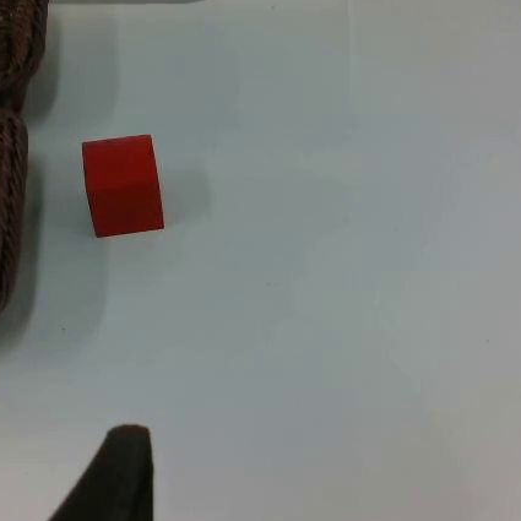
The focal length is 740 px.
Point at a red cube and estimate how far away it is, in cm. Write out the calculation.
Location: (120, 172)
Edge pixels: (116, 138), (128, 232)
Size in the image = sqrt((128 - 116)^2 + (232 - 138)^2) = 95 px
Real size: about 6.5 cm
Distance from the camera = focal length * real size / size in the image = 740 * 6.5 / 95 = 50.6 cm
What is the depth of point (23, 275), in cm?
51.2
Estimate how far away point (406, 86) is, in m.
0.616
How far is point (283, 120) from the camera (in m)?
0.599
